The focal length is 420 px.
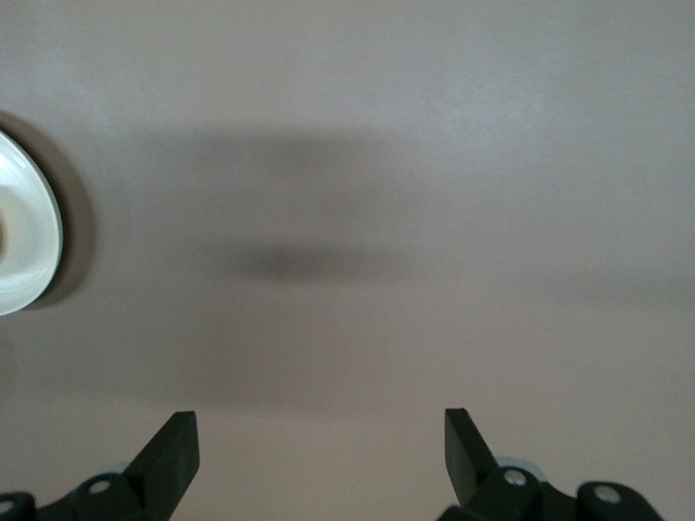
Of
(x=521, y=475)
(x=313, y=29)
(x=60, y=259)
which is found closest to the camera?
(x=521, y=475)

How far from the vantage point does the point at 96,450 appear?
1.617 feet

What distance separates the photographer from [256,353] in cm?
43.3

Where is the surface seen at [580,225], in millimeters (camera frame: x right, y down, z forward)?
(201, -32, 365)

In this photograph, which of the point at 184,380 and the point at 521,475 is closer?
the point at 521,475

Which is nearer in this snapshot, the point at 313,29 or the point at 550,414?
the point at 313,29

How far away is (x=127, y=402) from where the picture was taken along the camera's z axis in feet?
1.53

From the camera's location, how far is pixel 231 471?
48.3cm

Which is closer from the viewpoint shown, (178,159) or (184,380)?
(178,159)

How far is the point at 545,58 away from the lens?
328mm

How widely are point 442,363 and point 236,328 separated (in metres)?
0.21

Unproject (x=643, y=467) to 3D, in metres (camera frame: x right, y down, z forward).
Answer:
(0.306, 0.214, 0.435)

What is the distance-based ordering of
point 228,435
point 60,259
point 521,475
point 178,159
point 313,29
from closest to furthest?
point 521,475 → point 313,29 → point 178,159 → point 60,259 → point 228,435

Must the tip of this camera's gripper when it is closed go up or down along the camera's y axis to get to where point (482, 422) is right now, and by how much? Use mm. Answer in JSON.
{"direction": "down", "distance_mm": 108}

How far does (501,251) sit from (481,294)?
4.5 centimetres

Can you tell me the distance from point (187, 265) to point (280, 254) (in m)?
0.10

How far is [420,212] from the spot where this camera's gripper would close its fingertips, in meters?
0.25

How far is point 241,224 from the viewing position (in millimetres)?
392

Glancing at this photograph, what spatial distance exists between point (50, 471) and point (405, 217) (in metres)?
0.53

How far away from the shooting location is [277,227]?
1.279 feet

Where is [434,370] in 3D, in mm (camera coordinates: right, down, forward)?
(85, 109, 421)

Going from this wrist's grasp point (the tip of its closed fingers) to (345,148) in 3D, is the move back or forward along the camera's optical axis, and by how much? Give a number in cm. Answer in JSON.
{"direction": "forward", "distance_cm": 19.9}

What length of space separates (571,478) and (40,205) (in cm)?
60.8

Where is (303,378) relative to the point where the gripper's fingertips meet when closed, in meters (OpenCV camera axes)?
(-0.038, 0.061, 0.274)

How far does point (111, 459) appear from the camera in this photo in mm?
494

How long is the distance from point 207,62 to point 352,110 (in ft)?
0.42

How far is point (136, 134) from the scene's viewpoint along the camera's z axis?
1.228 ft
